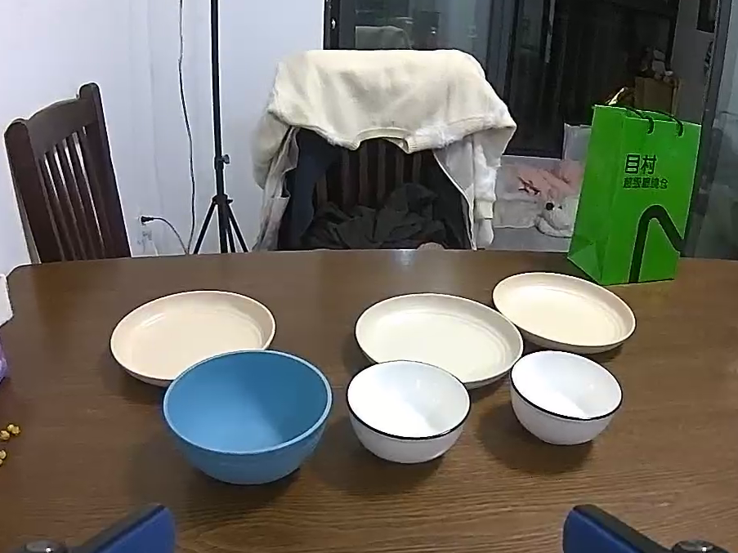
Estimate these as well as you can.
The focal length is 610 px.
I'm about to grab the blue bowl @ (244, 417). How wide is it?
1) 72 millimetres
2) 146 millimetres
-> 2)
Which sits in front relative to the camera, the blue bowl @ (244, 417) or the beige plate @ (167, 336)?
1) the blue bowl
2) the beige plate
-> 1)
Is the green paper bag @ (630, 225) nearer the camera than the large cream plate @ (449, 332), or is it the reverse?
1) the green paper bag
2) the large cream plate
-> 2)
